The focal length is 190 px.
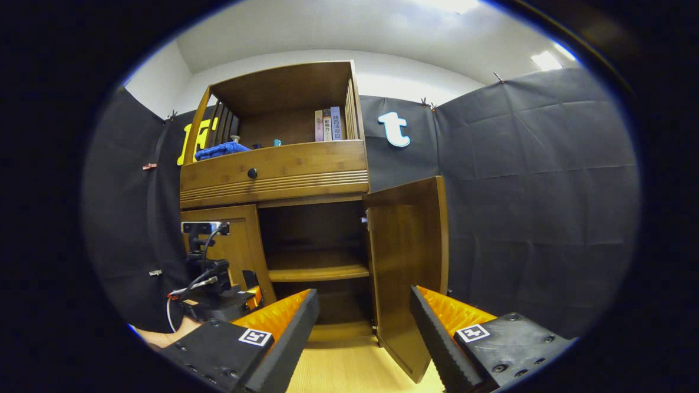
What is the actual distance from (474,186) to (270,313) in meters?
1.125

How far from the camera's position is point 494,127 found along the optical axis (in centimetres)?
75.5

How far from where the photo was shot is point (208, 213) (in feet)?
1.331

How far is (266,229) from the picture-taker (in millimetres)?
809

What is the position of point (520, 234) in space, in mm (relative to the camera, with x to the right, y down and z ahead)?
(838, 199, 625)

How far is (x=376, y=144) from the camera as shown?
41.68 inches

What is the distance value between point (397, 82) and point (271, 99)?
1006mm

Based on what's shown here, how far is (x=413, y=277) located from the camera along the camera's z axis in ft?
0.807

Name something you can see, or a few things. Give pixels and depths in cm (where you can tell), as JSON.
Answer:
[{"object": "worktop", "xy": [341, 371]}, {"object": "shoe cabinet", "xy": [276, 164], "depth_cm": 44.2}]

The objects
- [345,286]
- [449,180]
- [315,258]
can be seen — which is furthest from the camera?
[449,180]

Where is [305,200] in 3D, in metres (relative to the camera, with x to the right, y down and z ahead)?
(-0.109, 0.009, 0.456)

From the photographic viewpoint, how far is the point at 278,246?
0.809 meters

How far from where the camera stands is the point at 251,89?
57.5 cm

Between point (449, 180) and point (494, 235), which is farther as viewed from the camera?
point (449, 180)

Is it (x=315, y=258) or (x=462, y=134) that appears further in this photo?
(x=462, y=134)

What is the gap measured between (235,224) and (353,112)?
502 millimetres

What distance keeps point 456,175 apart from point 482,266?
640mm

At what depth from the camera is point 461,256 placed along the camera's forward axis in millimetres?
946
